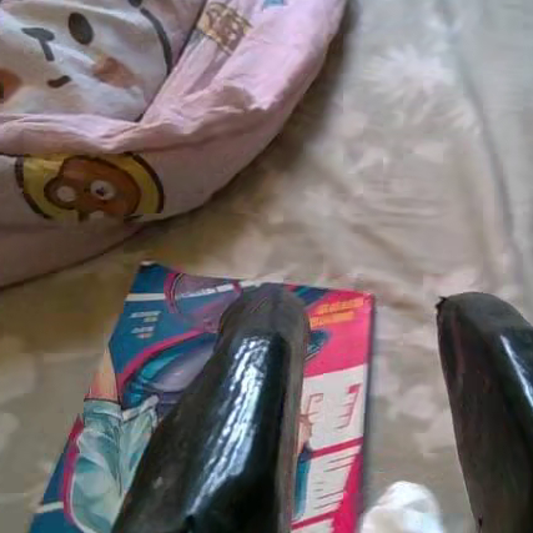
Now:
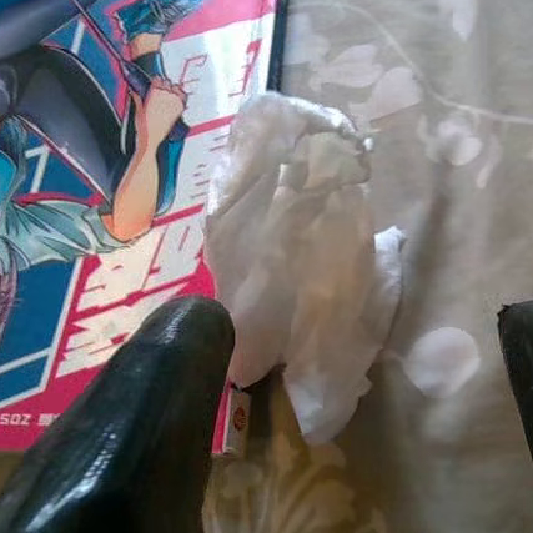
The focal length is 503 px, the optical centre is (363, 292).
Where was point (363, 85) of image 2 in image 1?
[422, 417]
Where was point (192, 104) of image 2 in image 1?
[314, 432]
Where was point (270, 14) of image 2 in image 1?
[364, 364]
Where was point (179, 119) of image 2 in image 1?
[306, 443]
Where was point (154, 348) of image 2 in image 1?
on the gripper
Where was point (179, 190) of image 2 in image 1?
[307, 502]
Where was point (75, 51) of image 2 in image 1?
hidden
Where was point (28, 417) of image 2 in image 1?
out of view
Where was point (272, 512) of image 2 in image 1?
out of view
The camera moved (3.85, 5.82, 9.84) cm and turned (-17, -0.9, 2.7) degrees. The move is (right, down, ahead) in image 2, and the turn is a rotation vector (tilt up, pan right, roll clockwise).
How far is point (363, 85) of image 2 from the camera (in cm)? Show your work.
Match in image 1: (422, 417)
Lens distortion: small
Corrected for the turn = (422, 417) rotated by (17, 0.9, -2.7) degrees = (431, 262)
Parallax in y = 262 - 85 = 177 px
Pixels from centre = 262 - 292 = -30 px
Depth = (focal length · move down - pixels from centre · move ahead) / parallax = (503 · 5.82 - (-30) · 9.84) / 177 = (2927.46 - (-295.2)) / 177 = 3222.66 / 177 = 18.2 cm
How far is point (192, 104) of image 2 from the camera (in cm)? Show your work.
Match in image 1: (314, 432)
Lens distortion: small
Corrected for the turn = (314, 432) rotated by (17, 0.9, -2.7) degrees = (327, 281)
Parallax in y = 281 - 104 = 177 px
Pixels from centre = 281 - 292 = -11 px
Depth = (focal length · move down - pixels from centre · move ahead) / parallax = (503 · 5.82 - (-11) · 9.84) / 177 = (2927.46 - (-108.24)) / 177 = 3035.7 / 177 = 17.2 cm
